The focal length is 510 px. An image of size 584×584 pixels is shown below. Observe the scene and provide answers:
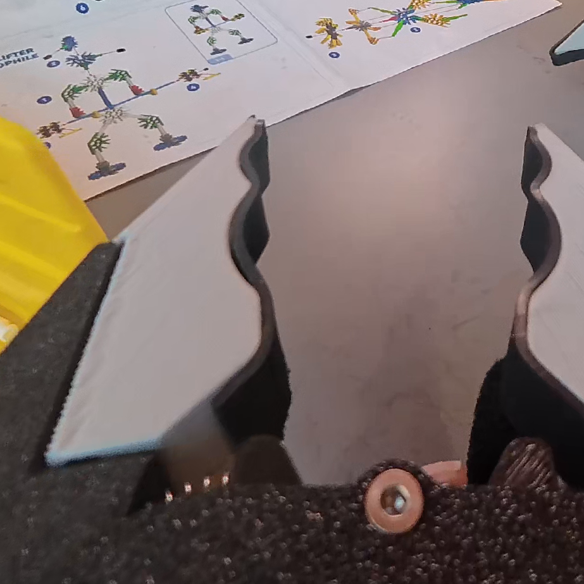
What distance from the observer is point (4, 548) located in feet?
0.218

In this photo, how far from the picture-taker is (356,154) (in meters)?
0.248

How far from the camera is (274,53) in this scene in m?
0.297

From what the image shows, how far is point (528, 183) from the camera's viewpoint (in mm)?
117

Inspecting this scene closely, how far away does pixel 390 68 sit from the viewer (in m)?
0.282

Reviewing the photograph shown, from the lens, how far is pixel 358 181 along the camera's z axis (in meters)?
0.240

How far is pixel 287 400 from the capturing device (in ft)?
0.525

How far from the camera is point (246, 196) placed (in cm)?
10.5

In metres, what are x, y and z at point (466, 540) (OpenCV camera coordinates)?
(0.018, 0.023, 0.053)

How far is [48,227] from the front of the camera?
0.147 metres
